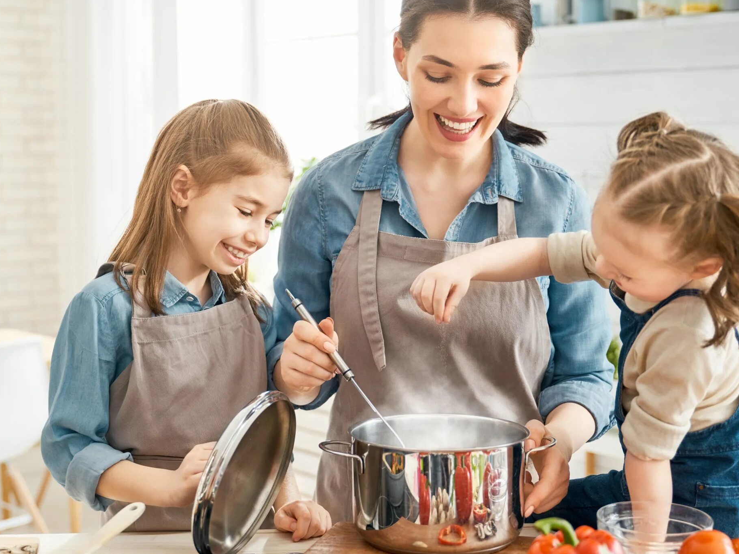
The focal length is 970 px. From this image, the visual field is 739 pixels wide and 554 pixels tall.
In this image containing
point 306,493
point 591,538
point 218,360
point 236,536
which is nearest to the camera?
point 591,538

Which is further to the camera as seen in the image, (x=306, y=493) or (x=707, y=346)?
(x=306, y=493)

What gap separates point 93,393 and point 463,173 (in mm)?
715

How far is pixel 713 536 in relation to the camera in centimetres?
106

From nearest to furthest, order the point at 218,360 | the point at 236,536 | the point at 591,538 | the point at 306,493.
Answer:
the point at 591,538 < the point at 236,536 < the point at 218,360 < the point at 306,493

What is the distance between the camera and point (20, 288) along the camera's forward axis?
5667 millimetres

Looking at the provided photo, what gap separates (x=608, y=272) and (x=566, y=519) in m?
0.45

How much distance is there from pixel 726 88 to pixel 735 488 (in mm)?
2135

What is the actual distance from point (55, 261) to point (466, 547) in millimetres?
5059

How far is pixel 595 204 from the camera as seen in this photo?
121cm

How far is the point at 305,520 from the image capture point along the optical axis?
4.62ft

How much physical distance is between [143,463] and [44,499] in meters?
3.44

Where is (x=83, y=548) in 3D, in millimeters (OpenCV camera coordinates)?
(-323, 307, 1082)

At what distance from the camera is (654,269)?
1.18 metres

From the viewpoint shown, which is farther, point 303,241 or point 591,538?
point 303,241

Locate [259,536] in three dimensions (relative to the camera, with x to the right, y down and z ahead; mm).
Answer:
(-163, 383, 1424)

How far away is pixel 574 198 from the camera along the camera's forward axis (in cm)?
168

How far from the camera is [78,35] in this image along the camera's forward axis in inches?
217

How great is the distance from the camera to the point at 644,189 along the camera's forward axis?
3.80ft

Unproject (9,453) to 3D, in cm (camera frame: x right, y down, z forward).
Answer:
(-140, 69, 373)

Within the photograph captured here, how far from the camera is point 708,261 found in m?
1.17

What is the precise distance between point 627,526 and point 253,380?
682 mm

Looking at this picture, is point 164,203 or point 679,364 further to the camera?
point 164,203
